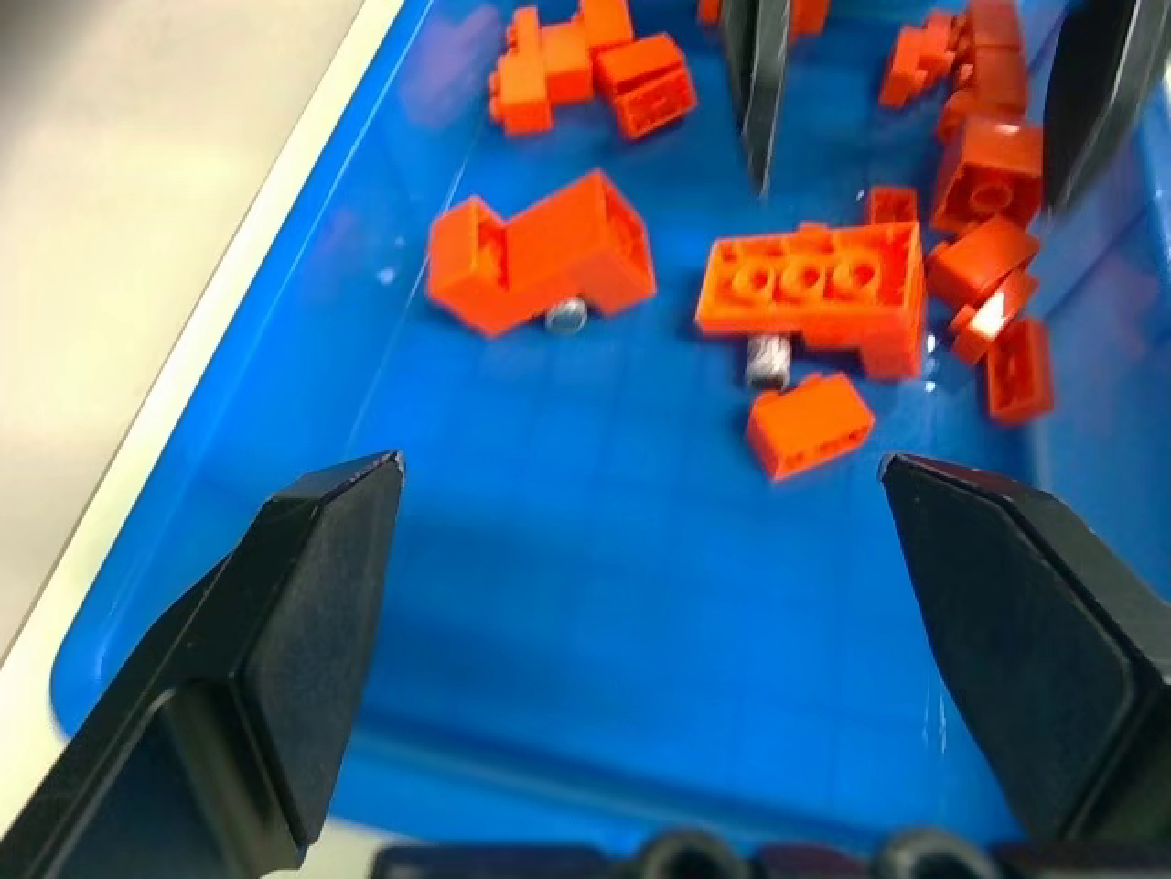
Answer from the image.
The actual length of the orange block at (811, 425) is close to 3.3 cm.
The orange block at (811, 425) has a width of 2.3 cm.
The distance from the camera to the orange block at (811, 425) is 19.8 cm.
